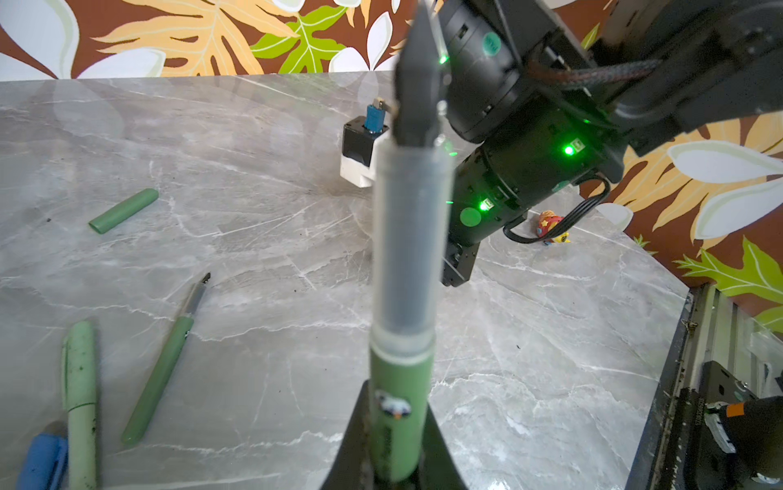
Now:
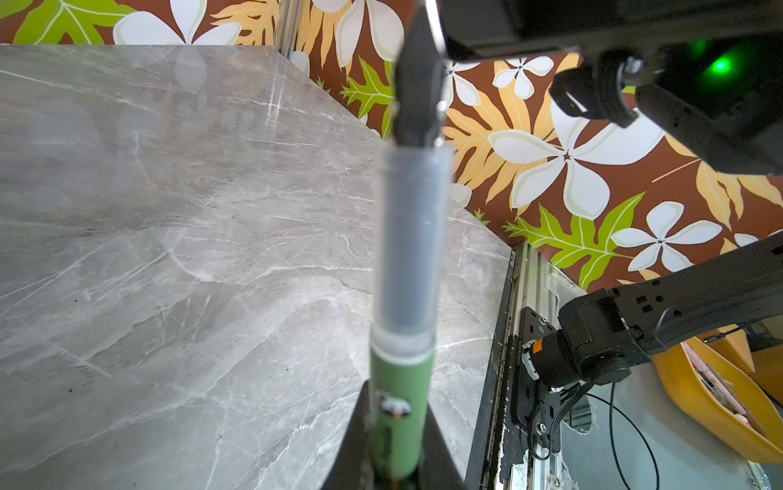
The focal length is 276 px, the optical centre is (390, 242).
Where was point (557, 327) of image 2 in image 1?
[767, 405]
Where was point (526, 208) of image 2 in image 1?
[719, 241]
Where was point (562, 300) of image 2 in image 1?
[776, 370]
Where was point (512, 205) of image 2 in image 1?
[695, 235]
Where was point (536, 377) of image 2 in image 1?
[730, 450]
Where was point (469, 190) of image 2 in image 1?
[629, 211]
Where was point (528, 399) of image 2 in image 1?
[716, 473]
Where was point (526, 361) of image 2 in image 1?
[712, 425]
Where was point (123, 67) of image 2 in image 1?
[332, 87]
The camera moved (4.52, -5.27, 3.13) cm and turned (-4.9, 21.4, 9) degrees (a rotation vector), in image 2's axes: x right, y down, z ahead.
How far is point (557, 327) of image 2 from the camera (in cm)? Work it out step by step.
Same point in image 1: (767, 405)
Lens distortion: small, but non-square pixels can throw off triangulation
Depth by eye ≈ 50.9 cm
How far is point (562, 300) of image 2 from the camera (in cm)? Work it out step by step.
Same point in image 1: (776, 370)
Lens distortion: small
Corrected for the turn = (776, 370) rotated by (4.9, -21.4, -9) degrees = (573, 273)
Parallax in y = 273 - 300 = -27 px
Pixels from centre = 273 - 242 = 31 px
Depth = (focal length · move down - pixels from centre · move ahead) / parallax = (276 · (-5.27) - 31 · 3.13) / (-27) = (-1454.52 - 97.03) / (-27) = -1551.55 / (-27) = 57.5 cm
